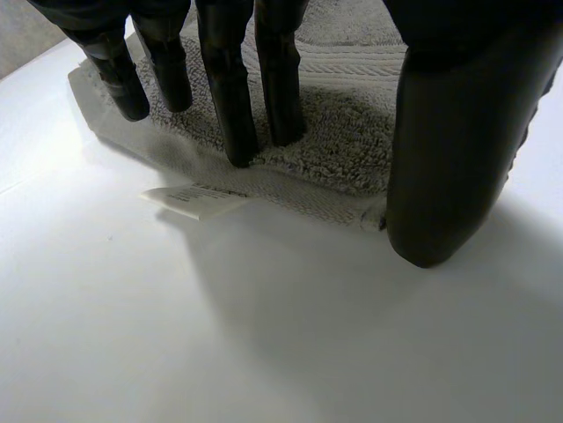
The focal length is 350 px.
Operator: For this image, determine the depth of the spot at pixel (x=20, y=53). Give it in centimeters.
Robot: Roughly 63.5 cm from the viewpoint.
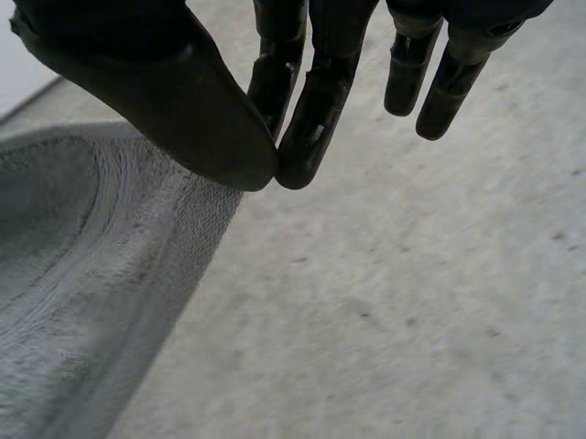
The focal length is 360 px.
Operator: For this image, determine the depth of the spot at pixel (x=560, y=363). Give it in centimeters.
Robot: Roughly 46.9 cm from the viewpoint.
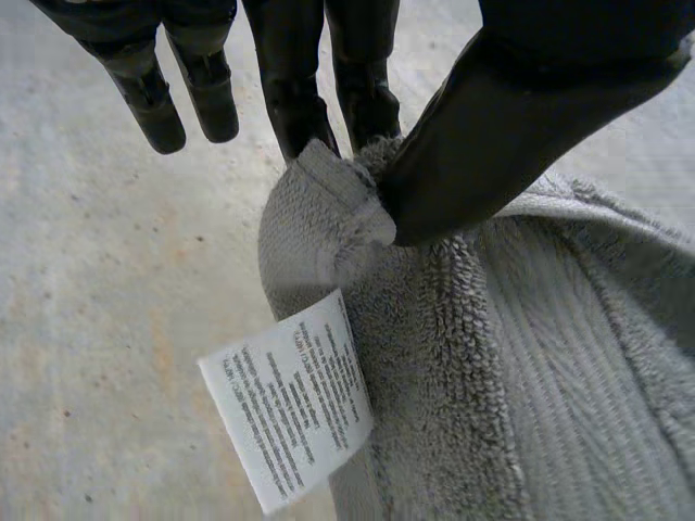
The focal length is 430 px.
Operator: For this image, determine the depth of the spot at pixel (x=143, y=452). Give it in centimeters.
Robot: Roughly 47.3 cm from the viewpoint.
